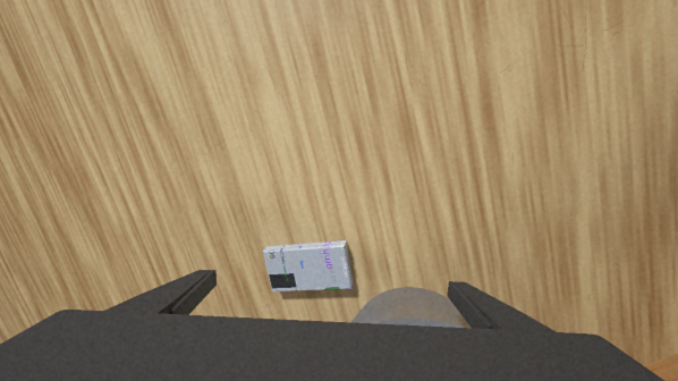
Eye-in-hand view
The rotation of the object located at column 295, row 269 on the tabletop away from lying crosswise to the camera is 9 degrees.
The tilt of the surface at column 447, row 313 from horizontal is 74 degrees.
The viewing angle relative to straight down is 17 degrees.
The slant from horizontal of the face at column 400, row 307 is 74 degrees.
